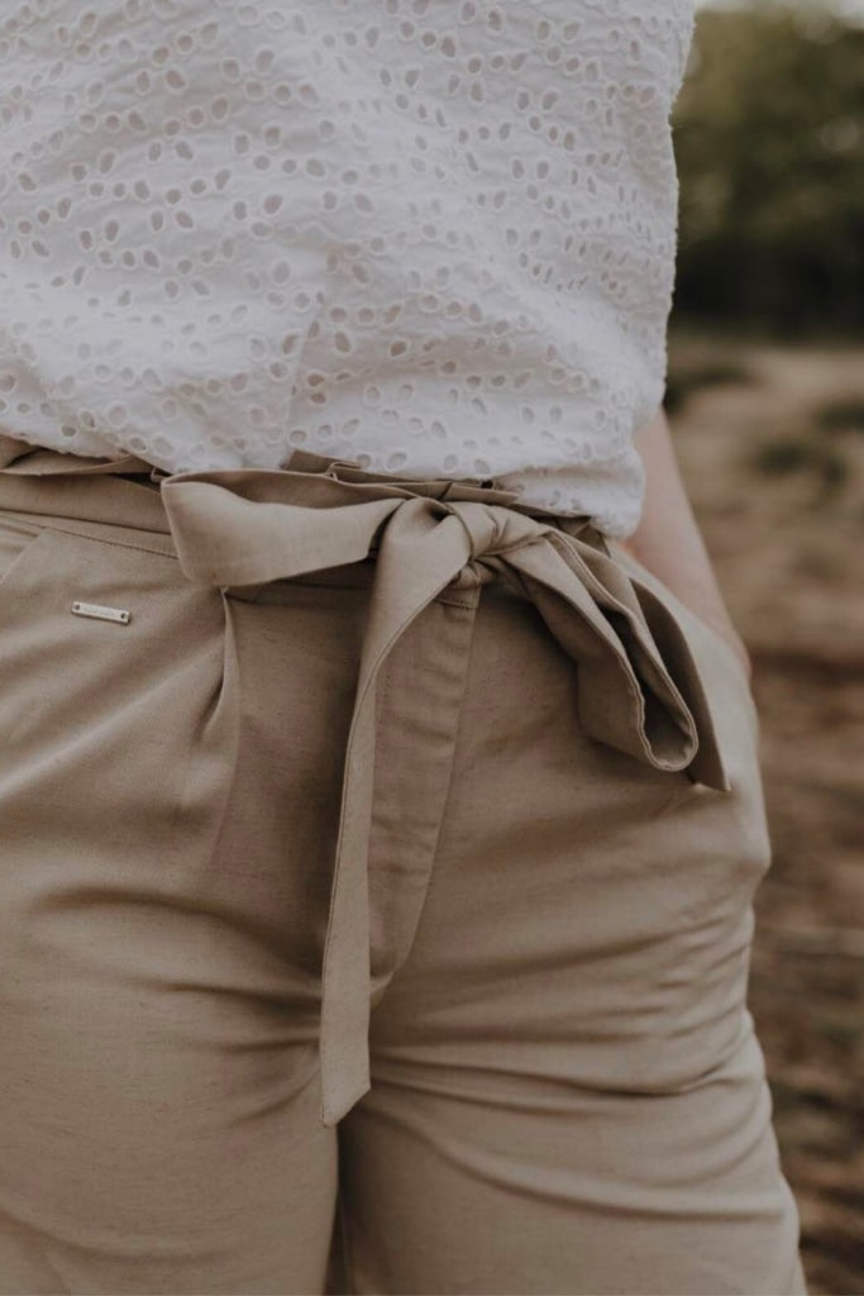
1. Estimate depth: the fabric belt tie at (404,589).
The fabric belt tie at (404,589) sits about 0.988 m away.
